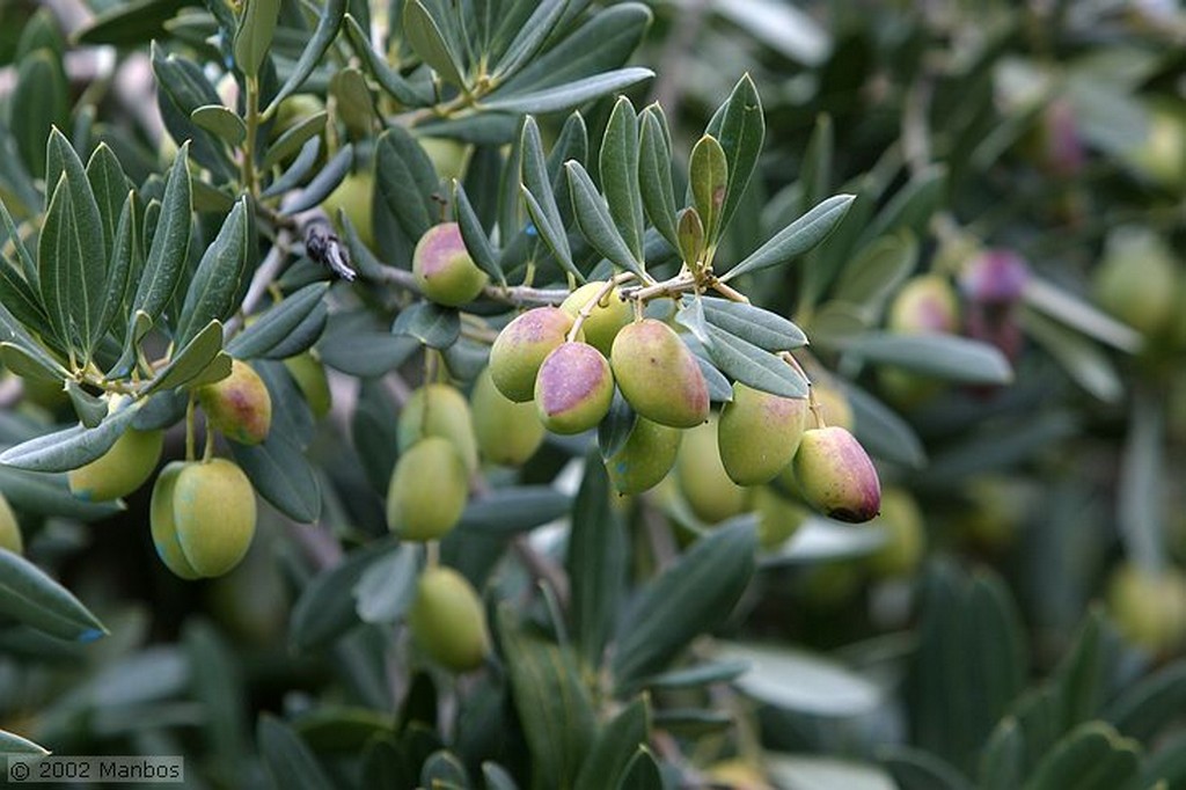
how wide would u say the green leaf seen at (71, 250) is
Tell me briefly.
=> 12 millimeters
How long do you think the green leaf seen at (71, 250) is? Answer in a sentence.
=> It measures roughly 42 millimeters.
Set the gripper width for the purple-tinged olive seen at (573, 388): how wide is it? Tell me briefly.
=> Probably around 17 millimeters.
